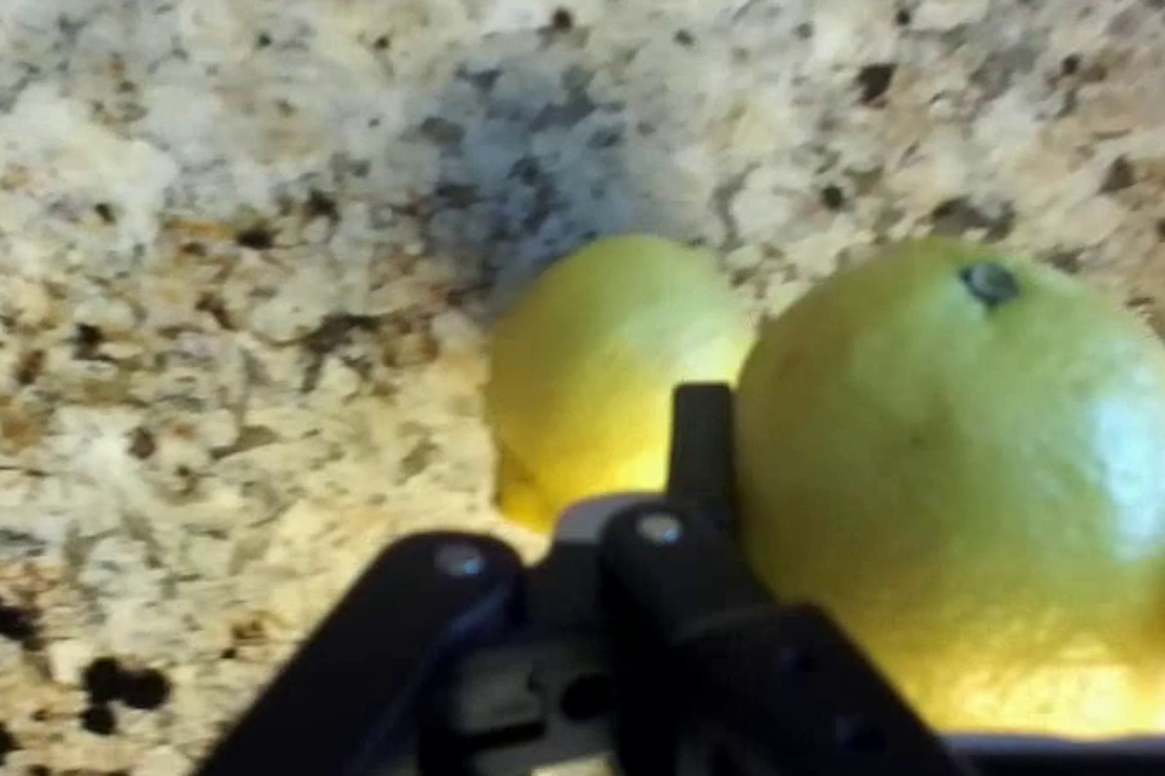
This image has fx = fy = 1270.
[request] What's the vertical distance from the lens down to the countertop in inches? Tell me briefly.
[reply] The camera is at 11.2 inches.
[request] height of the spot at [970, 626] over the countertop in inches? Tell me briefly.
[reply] Its height is 7.3 inches.
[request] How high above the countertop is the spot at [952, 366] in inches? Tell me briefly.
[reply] It's 6.7 inches up.
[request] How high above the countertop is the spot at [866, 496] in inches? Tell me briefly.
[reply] Its height is 7.0 inches.
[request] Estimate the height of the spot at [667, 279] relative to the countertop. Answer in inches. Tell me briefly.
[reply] Its height is 1.5 inches.
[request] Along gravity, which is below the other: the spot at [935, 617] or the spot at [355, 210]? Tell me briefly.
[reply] The spot at [355, 210] is lower.
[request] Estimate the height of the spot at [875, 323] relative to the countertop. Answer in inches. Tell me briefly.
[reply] It's 6.5 inches up.
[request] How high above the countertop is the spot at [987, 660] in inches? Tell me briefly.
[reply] Its height is 7.4 inches.
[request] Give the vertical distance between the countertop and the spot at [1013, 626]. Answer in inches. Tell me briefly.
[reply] Its height is 7.3 inches.
